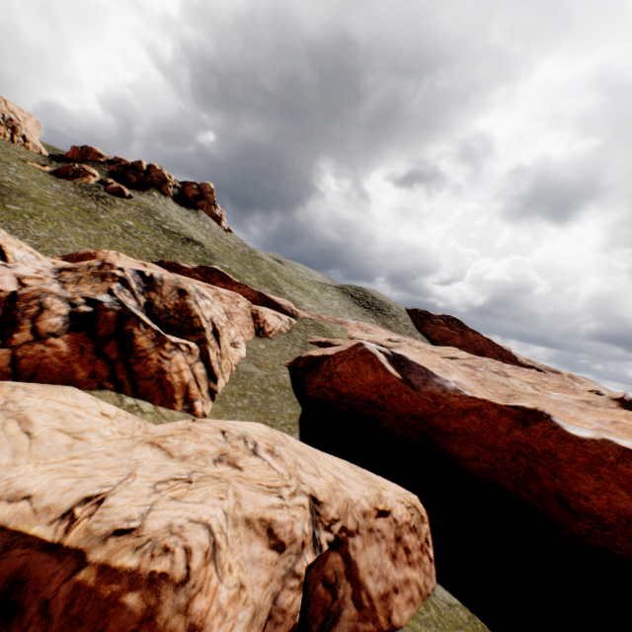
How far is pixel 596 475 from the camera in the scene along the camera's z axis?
16.9 m

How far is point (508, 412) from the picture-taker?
1873cm

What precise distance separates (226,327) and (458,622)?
19.7 m

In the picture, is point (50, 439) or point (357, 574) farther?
point (357, 574)

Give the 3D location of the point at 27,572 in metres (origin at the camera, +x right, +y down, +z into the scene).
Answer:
(-6.04, 5.36, 6.61)

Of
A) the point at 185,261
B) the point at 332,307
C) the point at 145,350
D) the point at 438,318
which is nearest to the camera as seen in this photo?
the point at 145,350

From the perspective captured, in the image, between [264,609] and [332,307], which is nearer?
[264,609]

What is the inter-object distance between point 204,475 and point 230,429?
2.96 metres

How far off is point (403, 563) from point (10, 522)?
12.8 m

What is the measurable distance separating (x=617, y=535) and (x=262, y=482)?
68.7 feet

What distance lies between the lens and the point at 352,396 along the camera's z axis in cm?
2306

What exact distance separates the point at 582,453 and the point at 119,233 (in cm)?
4977

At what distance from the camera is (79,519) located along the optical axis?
7.45 meters

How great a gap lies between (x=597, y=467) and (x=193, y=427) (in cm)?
2064

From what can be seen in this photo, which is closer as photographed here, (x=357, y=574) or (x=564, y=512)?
(x=357, y=574)

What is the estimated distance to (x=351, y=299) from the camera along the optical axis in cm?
6412

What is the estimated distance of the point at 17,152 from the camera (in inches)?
1988

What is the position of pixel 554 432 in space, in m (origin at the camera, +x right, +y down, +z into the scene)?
(13.37, 6.51, 17.72)

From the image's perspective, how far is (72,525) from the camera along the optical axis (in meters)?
7.32

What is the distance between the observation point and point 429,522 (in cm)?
1523

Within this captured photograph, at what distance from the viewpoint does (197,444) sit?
11531mm

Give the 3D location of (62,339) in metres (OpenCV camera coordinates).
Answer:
(-10.78, 0.99, 13.45)

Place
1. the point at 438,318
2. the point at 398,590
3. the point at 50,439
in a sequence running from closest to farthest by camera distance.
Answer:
the point at 50,439
the point at 398,590
the point at 438,318
